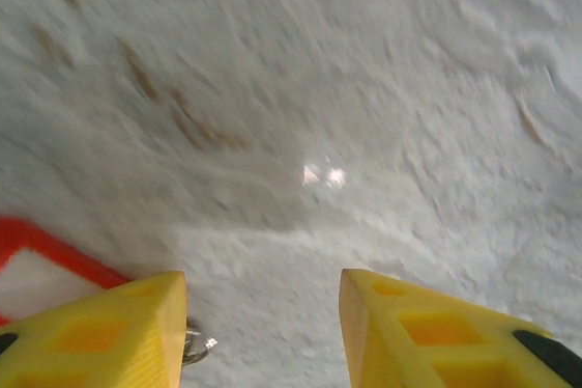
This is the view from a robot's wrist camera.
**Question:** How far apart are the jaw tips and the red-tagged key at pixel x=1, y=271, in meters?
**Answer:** The red-tagged key at pixel x=1, y=271 is located 0.056 meters from the end effector's fingertips.

